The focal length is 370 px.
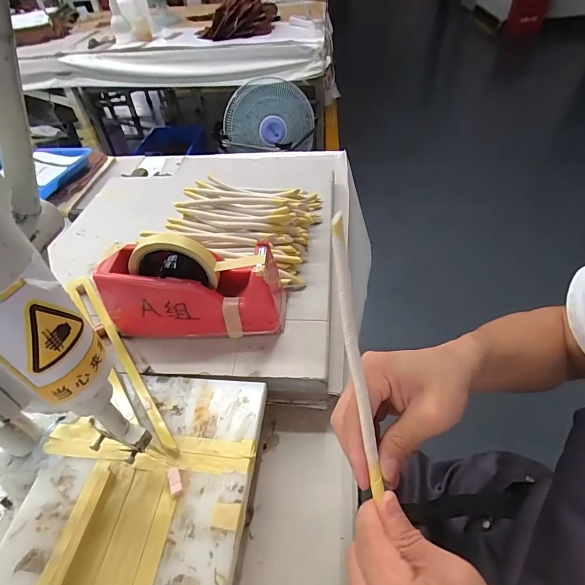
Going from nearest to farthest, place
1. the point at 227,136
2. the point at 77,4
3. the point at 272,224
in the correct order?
1. the point at 272,224
2. the point at 227,136
3. the point at 77,4

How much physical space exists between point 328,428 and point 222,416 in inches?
4.93

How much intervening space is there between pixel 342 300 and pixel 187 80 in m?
1.83

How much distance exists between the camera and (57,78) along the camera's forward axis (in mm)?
1647

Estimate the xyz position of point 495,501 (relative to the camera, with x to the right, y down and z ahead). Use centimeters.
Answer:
(22.7, 23.4, 41.8)

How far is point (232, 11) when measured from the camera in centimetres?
160.8

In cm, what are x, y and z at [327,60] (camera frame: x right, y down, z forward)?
(16.0, -105.3, 169.6)

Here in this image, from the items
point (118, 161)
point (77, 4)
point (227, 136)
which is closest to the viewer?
point (118, 161)

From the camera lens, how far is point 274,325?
0.43m

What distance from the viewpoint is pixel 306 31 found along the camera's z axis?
1658 mm

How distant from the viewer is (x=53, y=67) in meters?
1.63

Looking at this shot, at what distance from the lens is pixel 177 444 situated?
0.36 meters

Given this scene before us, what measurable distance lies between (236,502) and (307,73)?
176.3cm

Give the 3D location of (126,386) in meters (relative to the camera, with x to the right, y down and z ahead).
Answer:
(-0.180, 0.102, 0.405)

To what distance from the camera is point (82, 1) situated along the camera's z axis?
6.967ft

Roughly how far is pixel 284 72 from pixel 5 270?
1730mm

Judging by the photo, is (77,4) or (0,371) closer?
(0,371)

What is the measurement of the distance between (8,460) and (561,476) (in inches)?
19.57

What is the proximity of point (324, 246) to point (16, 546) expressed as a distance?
0.46 metres

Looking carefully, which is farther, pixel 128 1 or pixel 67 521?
pixel 128 1

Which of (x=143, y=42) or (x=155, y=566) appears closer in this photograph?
(x=155, y=566)

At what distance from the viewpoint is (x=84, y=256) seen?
570mm

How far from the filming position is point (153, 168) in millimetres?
870
